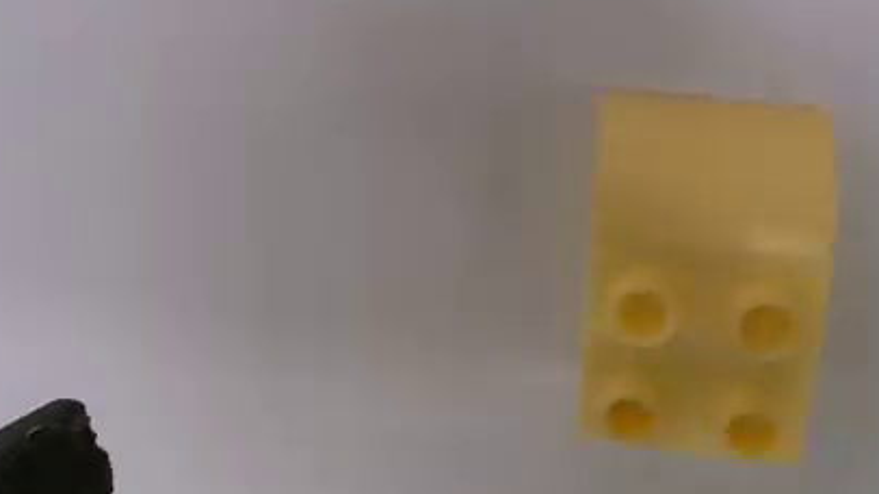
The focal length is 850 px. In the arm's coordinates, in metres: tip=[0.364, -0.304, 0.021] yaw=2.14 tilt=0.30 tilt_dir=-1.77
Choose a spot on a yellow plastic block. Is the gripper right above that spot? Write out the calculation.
Yellow plastic block: at (715, 193)
Going straight down, the gripper lands at: (568, 294)
Error right in the image ≈ 0.021 m
Error up in the image ≈ 0.026 m
Image right, in the arm's axes = (cos(yaw), sin(yaw)) = (cos(2.14), sin(2.14)) = (-0.539, 0.842)
Image up, in the arm's axes = (-sin(yaw), cos(yaw)) = (-0.842, -0.539)
Move = error right * image right + error up * image up = 0.021 * (-0.539, 0.842) + 0.026 * (-0.842, -0.539) = (-0.033, 0.004) m
Goal = tip + move = (0.364, -0.304) + (-0.033, 0.004) = (0.331, -0.300) m
Length of the move = sqrt((-0.033)^2 + 0.004^2) = 0.033 m
Lined up (within 0.02 m)? 0.033 >= 0.02, so no
